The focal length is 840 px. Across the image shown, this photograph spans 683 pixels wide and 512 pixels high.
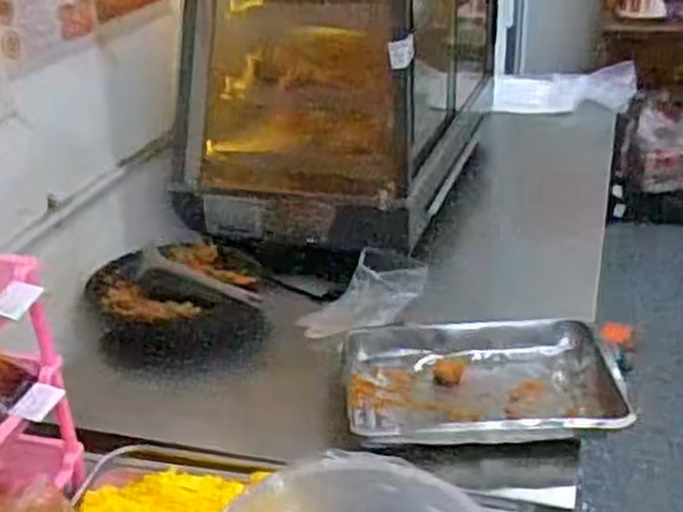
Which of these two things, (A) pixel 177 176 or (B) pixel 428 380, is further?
(A) pixel 177 176

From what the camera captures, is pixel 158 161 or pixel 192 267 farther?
pixel 158 161

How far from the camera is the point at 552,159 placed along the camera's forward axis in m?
2.373

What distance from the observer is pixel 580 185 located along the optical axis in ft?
7.551

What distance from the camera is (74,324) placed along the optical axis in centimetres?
144.0

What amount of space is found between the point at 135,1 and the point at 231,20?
0.812 ft

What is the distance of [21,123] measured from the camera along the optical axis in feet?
4.253

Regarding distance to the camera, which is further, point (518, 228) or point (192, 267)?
point (518, 228)

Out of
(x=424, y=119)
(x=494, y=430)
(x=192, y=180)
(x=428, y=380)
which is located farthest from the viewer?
(x=424, y=119)

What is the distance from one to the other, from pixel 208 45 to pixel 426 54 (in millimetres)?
488

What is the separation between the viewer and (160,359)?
1.485 meters

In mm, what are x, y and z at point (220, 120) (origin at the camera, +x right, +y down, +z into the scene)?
(-217, -237, 1545)

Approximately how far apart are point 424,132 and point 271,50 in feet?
1.590

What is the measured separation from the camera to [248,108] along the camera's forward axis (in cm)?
154.4

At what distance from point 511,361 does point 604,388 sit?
0.458 ft

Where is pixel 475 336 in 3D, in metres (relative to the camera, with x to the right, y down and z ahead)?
(0.214, 0.130, 1.336)

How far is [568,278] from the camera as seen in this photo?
94.66 inches

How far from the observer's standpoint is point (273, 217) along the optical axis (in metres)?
1.537

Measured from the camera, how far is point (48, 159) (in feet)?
4.443

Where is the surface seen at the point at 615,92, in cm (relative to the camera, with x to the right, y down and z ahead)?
(74.8, -43.6, 237.3)

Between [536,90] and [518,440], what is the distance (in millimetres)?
1568

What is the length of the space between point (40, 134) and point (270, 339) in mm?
507

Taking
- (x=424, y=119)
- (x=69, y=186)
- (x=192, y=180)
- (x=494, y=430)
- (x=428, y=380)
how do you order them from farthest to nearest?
(x=424, y=119) → (x=192, y=180) → (x=69, y=186) → (x=428, y=380) → (x=494, y=430)
